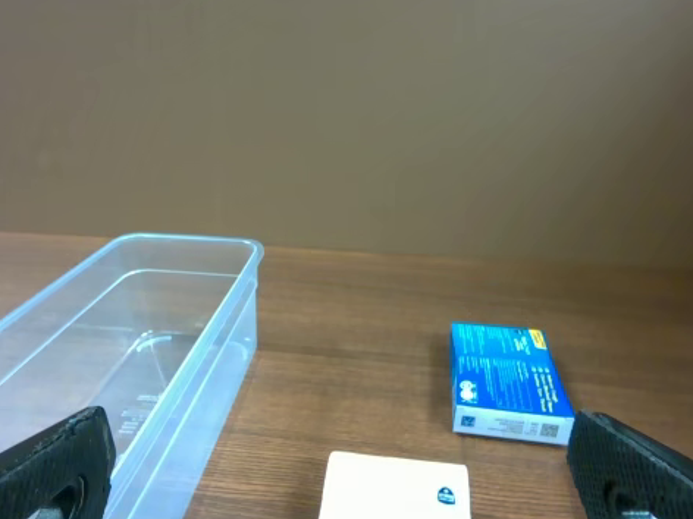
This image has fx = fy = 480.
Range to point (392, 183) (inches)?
23.1
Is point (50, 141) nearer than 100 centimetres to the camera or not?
Yes
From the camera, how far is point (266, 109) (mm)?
561
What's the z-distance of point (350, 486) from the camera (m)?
0.260
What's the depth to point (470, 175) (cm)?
57.2
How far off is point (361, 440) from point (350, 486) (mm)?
82
